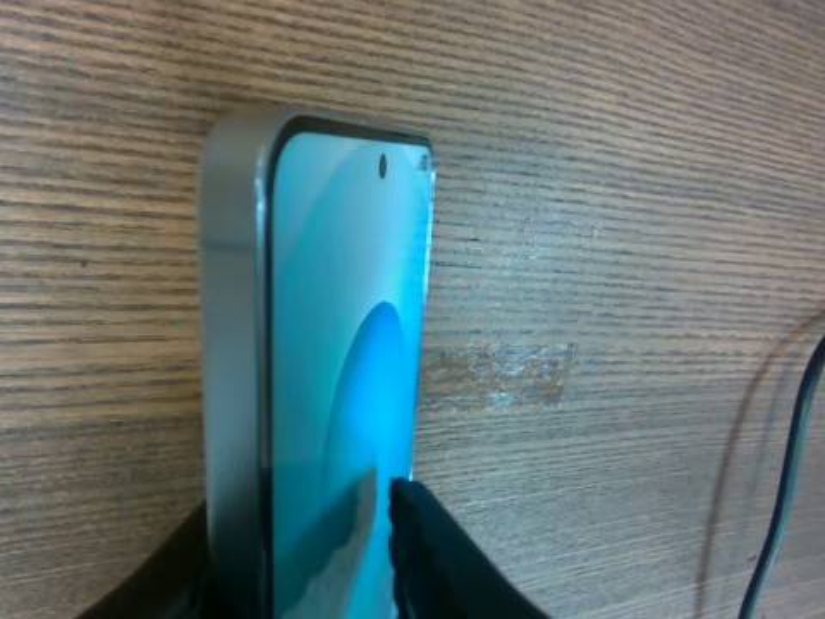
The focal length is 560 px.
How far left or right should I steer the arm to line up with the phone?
0.4 cm to the left
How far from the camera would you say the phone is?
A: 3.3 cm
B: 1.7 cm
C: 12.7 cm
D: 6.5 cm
D
